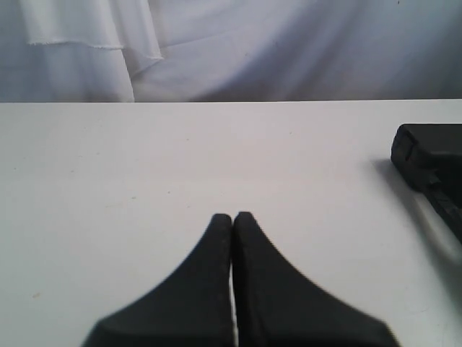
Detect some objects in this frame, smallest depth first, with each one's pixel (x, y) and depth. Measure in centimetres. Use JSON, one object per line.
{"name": "black plastic device", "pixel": [428, 156], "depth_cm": 40.1}
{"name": "white curtain", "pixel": [93, 50], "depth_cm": 80.1}

